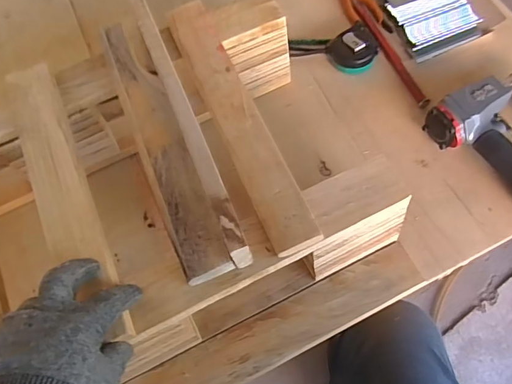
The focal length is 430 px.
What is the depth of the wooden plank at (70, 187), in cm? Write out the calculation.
Opposite edges: (35, 65), (107, 283)
Real size: about 23.4 cm
Size in the image = sqrt((107 - 35)^2 + (283 - 65)^2) = 230 px
Depth = focal length * real size / size in the image = 430 * 23.4 / 230 = 43.7 cm
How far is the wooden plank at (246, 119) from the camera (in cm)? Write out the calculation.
Opposite edges: (186, 4), (306, 254)
Real size: about 30.4 cm
Size in the image = sqrt((306 - 186)^2 + (254 - 4)^2) = 277 px
Depth = focal length * real size / size in the image = 430 * 30.4 / 277 = 47.2 cm
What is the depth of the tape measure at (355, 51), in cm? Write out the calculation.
Opposite edges: (331, 63), (372, 37)
Real size: about 7.4 cm
Size in the image = sqrt((372 - 331)^2 + (63 - 37)^2) = 49 px
Depth = focal length * real size / size in the image = 430 * 7.4 / 49 = 64.9 cm
